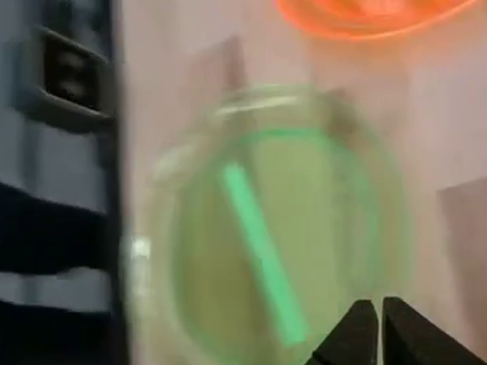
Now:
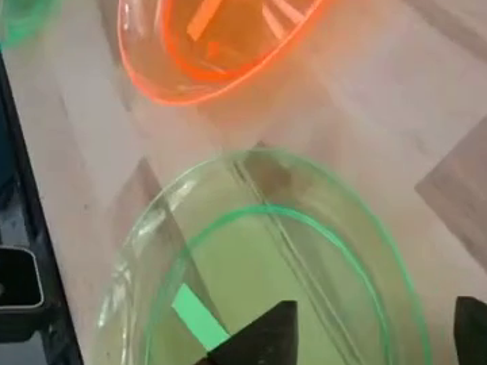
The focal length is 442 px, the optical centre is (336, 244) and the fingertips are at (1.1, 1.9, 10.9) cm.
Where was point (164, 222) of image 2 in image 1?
[243, 112]
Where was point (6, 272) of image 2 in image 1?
[84, 75]
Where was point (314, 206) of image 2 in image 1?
[364, 161]
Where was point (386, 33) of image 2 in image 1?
[475, 62]
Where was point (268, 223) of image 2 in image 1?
[323, 154]
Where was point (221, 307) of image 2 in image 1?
[264, 196]
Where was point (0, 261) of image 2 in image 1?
[83, 64]
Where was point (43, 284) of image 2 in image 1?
[106, 96]
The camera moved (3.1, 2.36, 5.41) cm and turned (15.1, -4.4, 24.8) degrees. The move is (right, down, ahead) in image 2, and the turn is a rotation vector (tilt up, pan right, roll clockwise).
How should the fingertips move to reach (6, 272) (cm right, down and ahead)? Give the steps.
Match in image 1: (84, 75)
Lens distortion: small
Corrected for the turn = (84, 75) rotated by (-15.1, 4.4, -24.8) degrees = (114, 303)
Disparity in x = 114 - 6 = 108 px
Pixels from centre = 114 - 336 = -222 px
Depth = (focal length · move right - pixels from centre · move ahead) / disparity = (442 · 3.1 - (-222) · 5.41) / 108 = (1370.2 - (-1201.02)) / 108 = 2571.22 / 108 = 23.8 cm
Right of the camera ≈ -18.1 cm
Down from the camera ≈ 1.5 cm
From the fingertips = (right, down, depth) - fingertips = (-18.1, 1.5, 23.8) - (1.1, 1.9, 10.9) = (-19.2, -0.4, 12.9) cm
Between the fingers? no
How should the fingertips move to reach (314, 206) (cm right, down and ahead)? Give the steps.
Match in image 1: (364, 161)
Lens distortion: small
Corrected for the turn = (364, 161) rotated by (-15.1, 4.4, -24.8) degrees = (384, 264)
Disparity in x = 384 - 314 = 70 px
Pixels from centre = 384 - 336 = 48 px
Depth = (focal length · move right - pixels from centre · move ahead) / disparity = (442 · 3.1 - 48 · 5.41) / 70 = (1370.2 - 259.68) / 70 = 1110.52 / 70 = 15.9 cm
Right of the camera = (x - centre x) · depth / focal length = (314 - 336) · 15.9 / 442 = -0.8 cm
Down from the camera = (y - centre y) · depth / focal length = (206 - 244) · 15.9 / 442 = -1.4 cm
From the fingertips = (right, down, depth) - fingertips = (-0.8, -1.4, 15.9) - (1.1, 1.9, 10.9) = (-1.9, -3.3, 5.0) cm
Between the fingers? no
